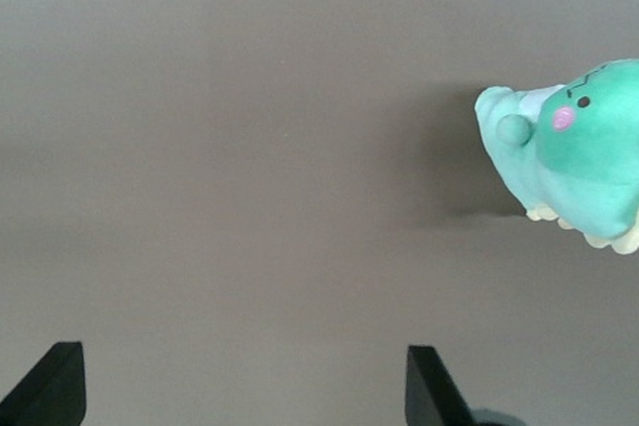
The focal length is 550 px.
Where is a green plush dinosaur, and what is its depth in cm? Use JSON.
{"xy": [602, 153], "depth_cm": 35.6}
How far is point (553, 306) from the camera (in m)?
0.57
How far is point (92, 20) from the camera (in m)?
0.51
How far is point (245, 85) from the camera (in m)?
0.52
